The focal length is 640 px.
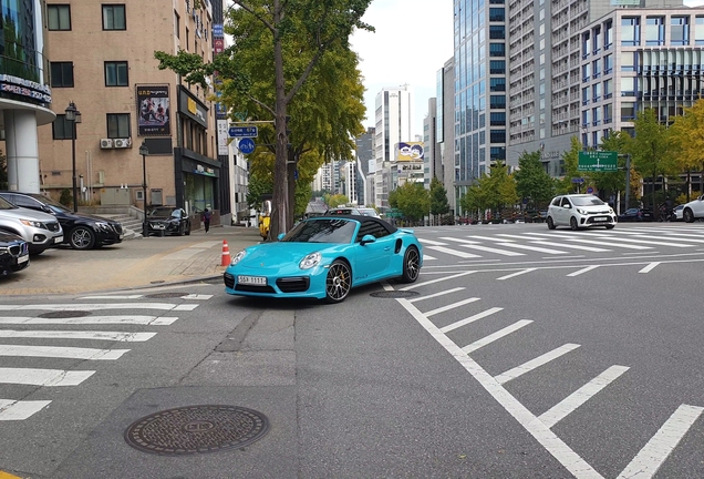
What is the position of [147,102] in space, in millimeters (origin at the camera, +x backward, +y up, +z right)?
(-38250, 8142, -12163)

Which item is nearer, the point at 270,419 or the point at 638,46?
the point at 270,419

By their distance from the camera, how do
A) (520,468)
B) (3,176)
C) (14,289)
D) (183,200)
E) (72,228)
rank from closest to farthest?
(520,468) → (14,289) → (72,228) → (3,176) → (183,200)

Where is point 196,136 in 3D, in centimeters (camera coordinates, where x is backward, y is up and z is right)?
(-4762, 759, -1153)

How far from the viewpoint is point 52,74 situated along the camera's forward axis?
37844 millimetres

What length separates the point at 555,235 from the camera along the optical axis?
24.7 meters

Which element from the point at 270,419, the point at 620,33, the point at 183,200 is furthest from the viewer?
the point at 620,33

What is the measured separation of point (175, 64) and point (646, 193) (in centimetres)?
6657

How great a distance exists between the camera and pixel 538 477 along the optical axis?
145 inches

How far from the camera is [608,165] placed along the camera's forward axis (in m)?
56.7

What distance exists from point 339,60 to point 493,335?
20.4m

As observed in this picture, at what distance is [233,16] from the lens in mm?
28516

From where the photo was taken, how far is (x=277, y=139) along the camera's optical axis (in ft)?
64.7

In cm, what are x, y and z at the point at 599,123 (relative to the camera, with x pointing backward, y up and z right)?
(-7888, 1421, 3038)

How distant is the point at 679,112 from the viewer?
247ft

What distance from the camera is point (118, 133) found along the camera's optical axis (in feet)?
126

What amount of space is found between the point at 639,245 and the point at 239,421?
17632 mm

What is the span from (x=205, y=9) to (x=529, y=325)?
54689mm

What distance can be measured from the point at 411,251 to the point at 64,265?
846 cm

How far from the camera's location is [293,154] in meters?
32.2

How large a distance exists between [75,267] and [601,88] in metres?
75.6

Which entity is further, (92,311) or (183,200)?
(183,200)
